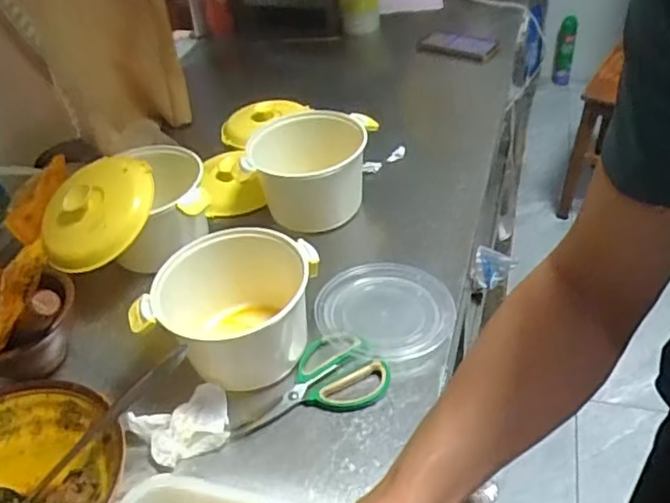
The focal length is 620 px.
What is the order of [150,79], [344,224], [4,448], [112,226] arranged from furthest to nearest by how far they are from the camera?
[150,79] → [344,224] → [112,226] → [4,448]

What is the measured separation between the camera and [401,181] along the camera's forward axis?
1009 mm

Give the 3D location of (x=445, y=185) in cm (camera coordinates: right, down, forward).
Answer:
(17.4, -10.4, 97.4)

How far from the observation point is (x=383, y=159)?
1049mm

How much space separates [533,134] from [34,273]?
1.931 metres

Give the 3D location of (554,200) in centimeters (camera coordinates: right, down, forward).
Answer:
(75.9, -17.8, 214.1)

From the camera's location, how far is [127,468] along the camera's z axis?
67.4 centimetres

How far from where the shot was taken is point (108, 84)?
4.073 feet

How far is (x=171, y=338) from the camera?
0.648 meters

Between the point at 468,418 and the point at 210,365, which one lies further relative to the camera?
the point at 210,365

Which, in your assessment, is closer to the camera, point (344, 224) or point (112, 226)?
point (112, 226)

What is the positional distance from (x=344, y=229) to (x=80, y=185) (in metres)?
0.369

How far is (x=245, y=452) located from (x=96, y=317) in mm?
300

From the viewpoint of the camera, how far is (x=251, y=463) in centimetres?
64.9

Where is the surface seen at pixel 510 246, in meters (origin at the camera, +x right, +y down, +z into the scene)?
(0.522, -0.014, 1.845)

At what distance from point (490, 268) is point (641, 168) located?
88.0 cm

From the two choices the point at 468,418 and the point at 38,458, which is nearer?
the point at 468,418

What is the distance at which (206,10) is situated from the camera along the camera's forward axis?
156.0 centimetres

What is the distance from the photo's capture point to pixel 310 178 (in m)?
0.845

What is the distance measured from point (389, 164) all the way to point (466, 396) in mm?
693

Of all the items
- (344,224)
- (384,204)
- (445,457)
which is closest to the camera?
(445,457)

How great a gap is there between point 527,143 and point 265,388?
1823 mm

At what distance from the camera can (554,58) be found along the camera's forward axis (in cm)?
261.0
